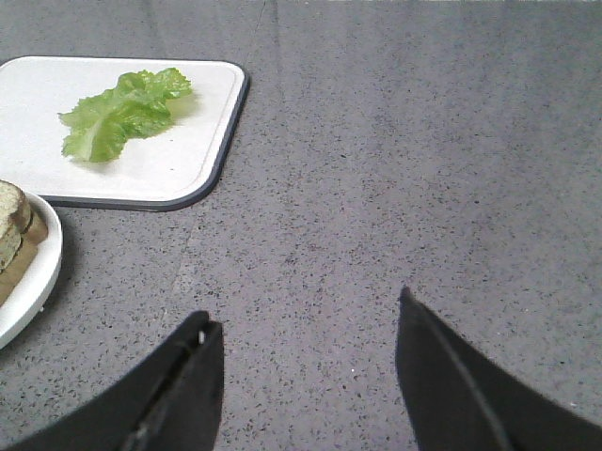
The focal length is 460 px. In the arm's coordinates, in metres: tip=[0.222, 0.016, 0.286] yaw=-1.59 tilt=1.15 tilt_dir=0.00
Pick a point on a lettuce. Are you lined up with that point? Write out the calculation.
Lettuce: pixel (130, 110)
Spot straight below the gripper: below the picture
Gap right in the picture ≈ -0.177 m
Gap up in the picture ≈ 0.343 m
Picture right, in the arm's axes = (cos(yaw), sin(yaw)) = (cos(-1.59), sin(-1.59)) = (-0.019, -1.000)
Picture up, in the arm's axes = (-sin(yaw), cos(yaw)) = (1.000, -0.019)
Move = gap right × picture right + gap up × picture up = -0.177 × (-0.019, -1.000) + 0.343 × (1.000, -0.019) = (0.346, 0.170) m
Goal = tip + move = (0.222, 0.016) + (0.346, 0.170) = (0.568, 0.186) m
Length of the move = √(0.346² + 0.170²) = 0.386 m
Lined up (within 0.02 m)? 0.386 ≥ 0.02, so no
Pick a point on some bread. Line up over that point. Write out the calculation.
Bread: pixel (23, 229)
Spot straight below the gripper: below the picture
Gap right in the picture ≈ -0.214 m
Gap up in the picture ≈ 0.180 m
Picture right, in the arm's axes = (cos(yaw), sin(yaw)) = (cos(-1.59), sin(-1.59)) = (-0.019, -1.000)
Picture up, in the arm's axes = (-sin(yaw), cos(yaw)) = (1.000, -0.019)
Move = gap right × picture right + gap up × picture up = -0.214 × (-0.019, -1.000) + 0.180 × (1.000, -0.019) = (0.184, 0.211) m
Goal = tip + move = (0.222, 0.016) + (0.184, 0.211) = (0.406, 0.227) m
Length of the move = √(0.184² + 0.211²) = 0.280 m
Lined up before the move (within 0.02 m)? 0.280 ≥ 0.02, so no
